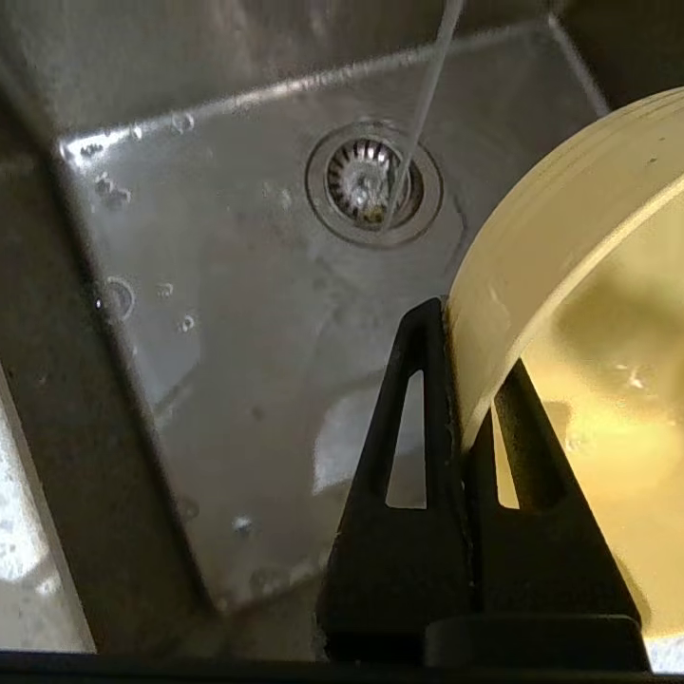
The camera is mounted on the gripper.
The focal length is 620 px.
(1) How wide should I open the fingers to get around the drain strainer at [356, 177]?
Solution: The physical width of the drain strainer at [356, 177] comes out to 11.8 centimetres.
